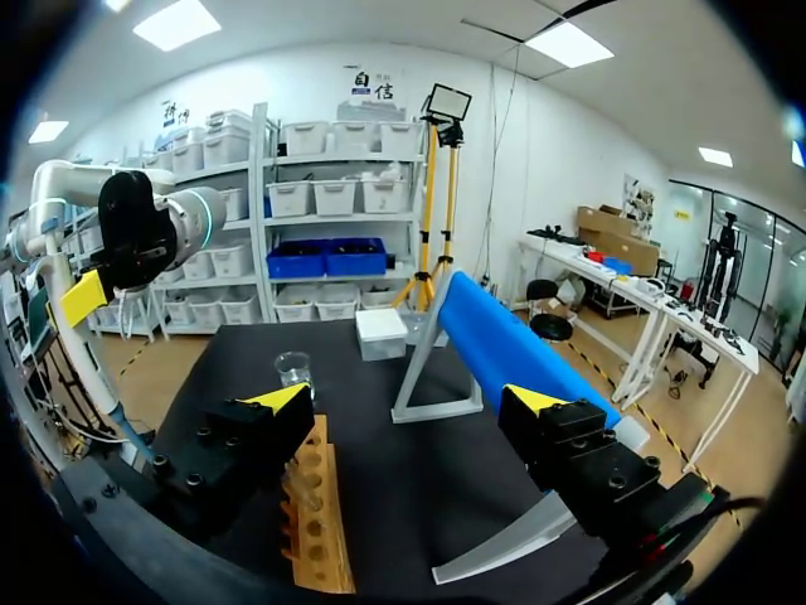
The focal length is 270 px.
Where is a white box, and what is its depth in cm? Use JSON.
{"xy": [380, 333], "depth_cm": 57.8}
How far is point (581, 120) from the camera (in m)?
2.275
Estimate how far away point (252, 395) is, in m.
0.440
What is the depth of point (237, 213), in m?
1.552
